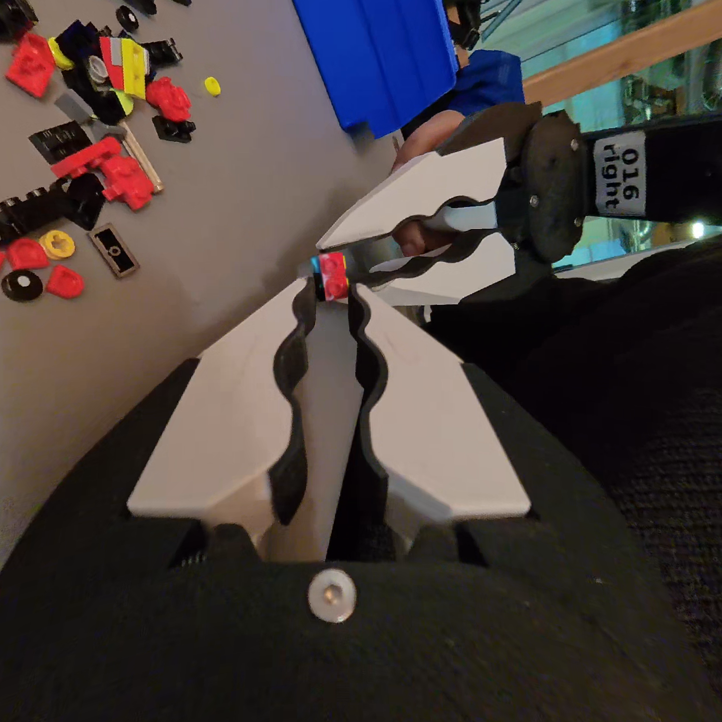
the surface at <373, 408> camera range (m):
0.084
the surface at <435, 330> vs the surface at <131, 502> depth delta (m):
0.312
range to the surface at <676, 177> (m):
0.175
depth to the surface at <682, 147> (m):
0.168
